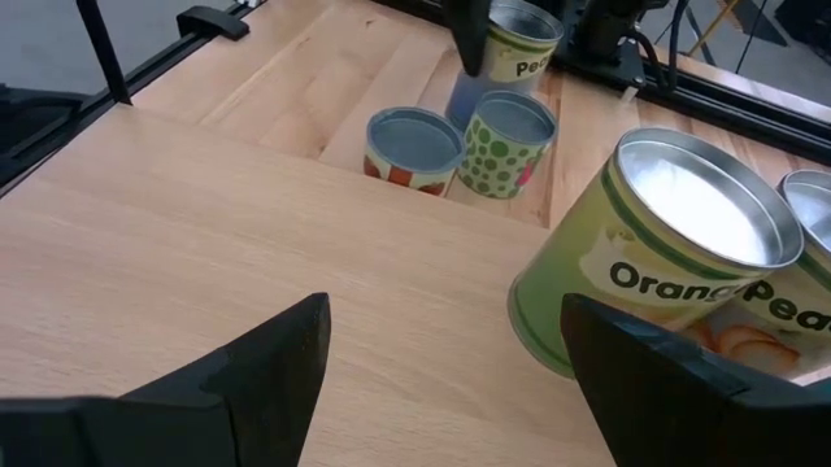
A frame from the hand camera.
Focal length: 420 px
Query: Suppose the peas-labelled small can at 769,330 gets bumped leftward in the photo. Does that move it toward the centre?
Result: yes
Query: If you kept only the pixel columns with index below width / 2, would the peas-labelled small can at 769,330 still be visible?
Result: no
